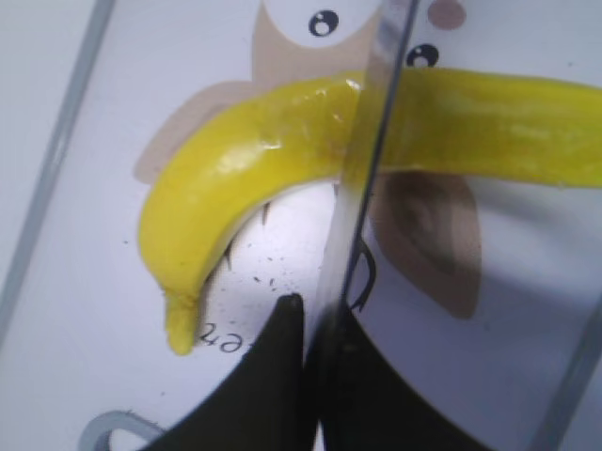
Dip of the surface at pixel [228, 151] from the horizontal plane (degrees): 22
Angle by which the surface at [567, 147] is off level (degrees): 10
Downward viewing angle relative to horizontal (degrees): 77
